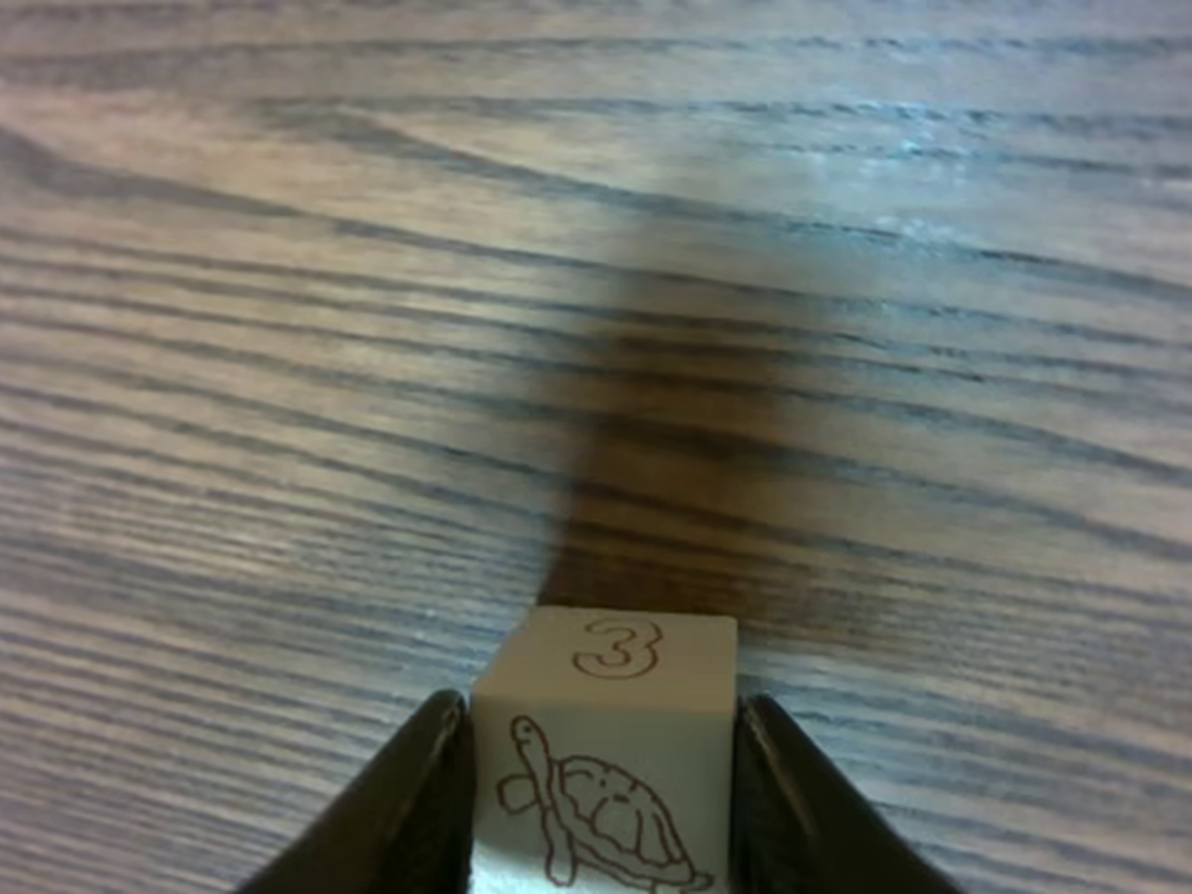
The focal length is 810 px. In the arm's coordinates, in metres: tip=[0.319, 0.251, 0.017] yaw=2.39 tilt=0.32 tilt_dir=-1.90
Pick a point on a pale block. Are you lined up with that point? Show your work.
Pale block: pixel (604, 691)
Going straight down, the gripper lands at: (599, 738)
Error right in the picture ≈ 0.000 m
Error up in the picture ≈ 0.007 m
Picture right, in the arm's axes = (cos(yaw), sin(yaw)) = (cos(2.39), sin(2.39)) = (-0.731, 0.683)
Picture up, in the arm's axes = (-sin(yaw), cos(yaw)) = (-0.683, -0.731)
Move = error right × picture right + error up × picture up = 0.000 × (-0.731, 0.683) + 0.007 × (-0.683, -0.731) = (-0.005, -0.005) m
New position = tip + move = (0.319, 0.251) + (-0.005, -0.005) = (0.314, 0.246) m
Distance to move = √((-0.005)² + (-0.005)²) = 0.007 m
Lined up (within 0.02 m)? 0.007 < 0.02, so yes
